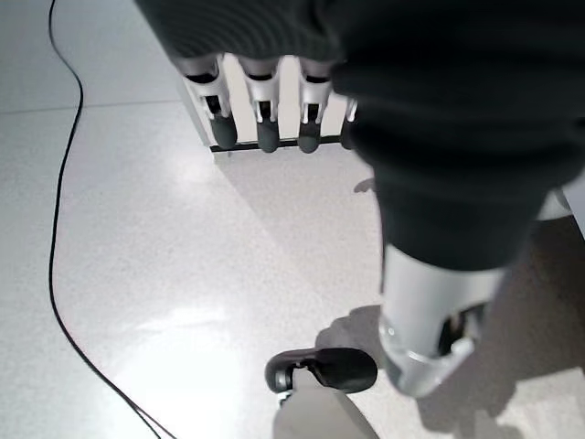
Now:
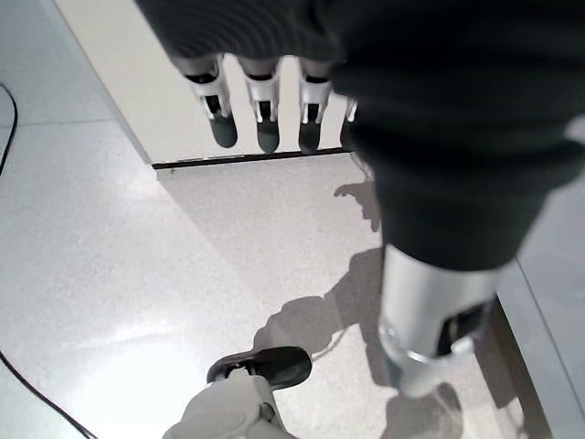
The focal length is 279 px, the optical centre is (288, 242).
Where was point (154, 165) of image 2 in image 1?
[212, 148]
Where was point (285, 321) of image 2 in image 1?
[348, 321]
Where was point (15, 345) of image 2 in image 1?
[78, 322]
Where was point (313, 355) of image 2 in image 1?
[378, 361]
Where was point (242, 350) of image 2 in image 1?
[301, 347]
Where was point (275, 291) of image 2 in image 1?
[336, 286]
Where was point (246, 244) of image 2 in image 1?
[305, 234]
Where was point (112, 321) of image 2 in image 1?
[171, 305]
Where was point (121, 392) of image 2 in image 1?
[178, 378]
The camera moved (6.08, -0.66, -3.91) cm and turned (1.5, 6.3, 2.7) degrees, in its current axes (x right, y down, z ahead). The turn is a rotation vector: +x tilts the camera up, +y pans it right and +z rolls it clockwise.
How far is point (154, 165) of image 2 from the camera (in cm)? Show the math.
In image 1: (212, 148)
Lens distortion: small
Corrected for the turn = (212, 148) rotated by (-1.5, -6.3, -2.7) degrees = (174, 157)
Parallax in x = 174 − 154 = 20 px
Pixels from centre = 174 − 288 = -114 px
Depth = (focal length × move right − pixels from centre × move ahead) / parallax = (279 × 6.08 − (-114) × (-3.91)) / 20 = (1696.32 − 445.74) / 20 = 1250.58 / 20 = 62.5 cm
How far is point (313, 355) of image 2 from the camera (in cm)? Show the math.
In image 1: (378, 361)
Lens distortion: small
Corrected for the turn = (378, 361) rotated by (-1.5, -6.3, -2.7) degrees = (351, 362)
Parallax in x = 351 − 313 = 38 px
Pixels from centre = 351 − 288 = 63 px
Depth = (focal length × move right − pixels from centre × move ahead) / parallax = (279 × 6.08 − 63 × (-3.91)) / 38 = (1696.32 − (-246.33)) / 38 = 1942.65 / 38 = 51.1 cm
